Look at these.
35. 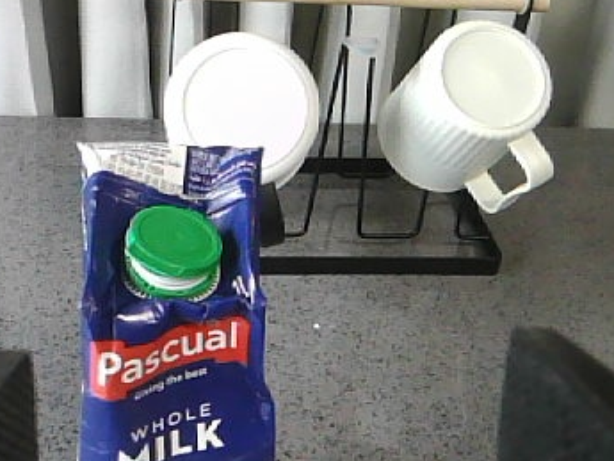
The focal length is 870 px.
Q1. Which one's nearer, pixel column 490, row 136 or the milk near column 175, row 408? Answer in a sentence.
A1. In the comparison between pixel column 490, row 136 and the milk near column 175, row 408, the closer to the camera is the milk near column 175, row 408.

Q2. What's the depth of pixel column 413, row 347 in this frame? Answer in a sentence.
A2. Pixel column 413, row 347 appears at a camera distance of 20.7 in.

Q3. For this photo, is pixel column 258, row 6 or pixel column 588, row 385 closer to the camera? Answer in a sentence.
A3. Looking at pixel column 258, row 6 and pixel column 588, row 385, the camera sits closer to pixel column 588, row 385.

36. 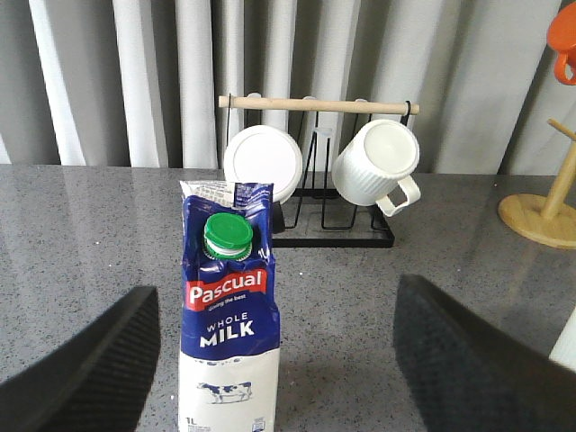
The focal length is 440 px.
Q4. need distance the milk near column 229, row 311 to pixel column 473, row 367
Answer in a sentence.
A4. A string stretched from the milk near column 229, row 311 to pixel column 473, row 367 would measure 8.7 in.

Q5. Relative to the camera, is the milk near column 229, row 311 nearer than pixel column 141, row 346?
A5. nope

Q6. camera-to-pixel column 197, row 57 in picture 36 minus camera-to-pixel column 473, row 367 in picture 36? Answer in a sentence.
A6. The depth gap between pixel column 473, row 367 in picture 36 and the farther pixel column 197, row 57 in picture 36 is 21.3 in.

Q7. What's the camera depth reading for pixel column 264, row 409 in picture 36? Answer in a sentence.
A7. The camera sees pixel column 264, row 409 in picture 36 at a depth of 13.2 in.

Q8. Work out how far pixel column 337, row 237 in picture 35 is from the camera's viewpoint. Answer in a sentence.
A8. The camera sees pixel column 337, row 237 in picture 35 at a depth of 23.7 in.

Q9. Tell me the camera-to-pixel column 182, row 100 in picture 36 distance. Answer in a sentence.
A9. Pixel column 182, row 100 in picture 36 lies at roughly 26.2 in from the camera.

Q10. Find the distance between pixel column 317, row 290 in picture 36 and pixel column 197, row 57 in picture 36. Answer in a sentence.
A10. A straight line from pixel column 317, row 290 in picture 36 to pixel column 197, row 57 in picture 36 would be 14.2 in long.

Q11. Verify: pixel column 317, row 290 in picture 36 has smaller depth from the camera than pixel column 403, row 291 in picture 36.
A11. nope

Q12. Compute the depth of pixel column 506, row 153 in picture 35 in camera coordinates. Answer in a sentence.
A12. Seen from the camera, pixel column 506, row 153 in picture 35 lies at a depth of 20.6 in.

